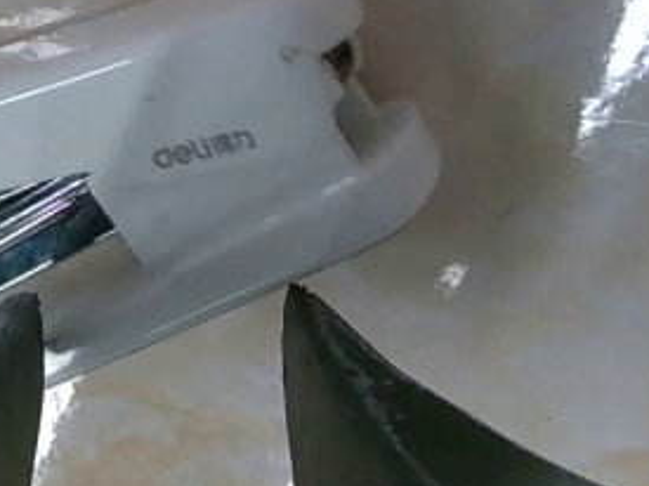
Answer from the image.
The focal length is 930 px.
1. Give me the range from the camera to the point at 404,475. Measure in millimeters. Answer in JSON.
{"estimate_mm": 82}
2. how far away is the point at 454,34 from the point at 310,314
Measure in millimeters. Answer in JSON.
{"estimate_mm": 47}
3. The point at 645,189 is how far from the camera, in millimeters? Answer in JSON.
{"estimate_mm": 147}
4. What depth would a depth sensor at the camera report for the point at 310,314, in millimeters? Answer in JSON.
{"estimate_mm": 132}
